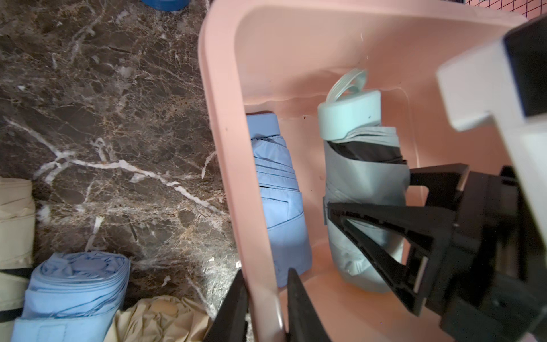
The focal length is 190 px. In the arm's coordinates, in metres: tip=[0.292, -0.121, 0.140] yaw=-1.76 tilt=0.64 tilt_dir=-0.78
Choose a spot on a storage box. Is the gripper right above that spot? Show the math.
Storage box: pixel (220, 118)
Where the gripper would land: (267, 278)
Gap right in the image ≈ -0.026 m
Gap up in the image ≈ 0.068 m
Image right, in the arm's axes = (cos(yaw), sin(yaw)) = (cos(-1.76), sin(-1.76)) = (-0.188, -0.982)
Image up, in the arm's axes = (-sin(yaw), cos(yaw)) = (0.982, -0.188)
Move = gap right × image right + gap up × image up = -0.026 × (-0.188, -0.982) + 0.068 × (0.982, -0.188) = (0.072, 0.013) m
New position = tip + move = (0.292, -0.121) + (0.072, 0.013) = (0.364, -0.108) m
Length of the move = √(0.072² + 0.013²) = 0.073 m
Lined up (within 0.02 m)? 0.073 ≥ 0.02, so no
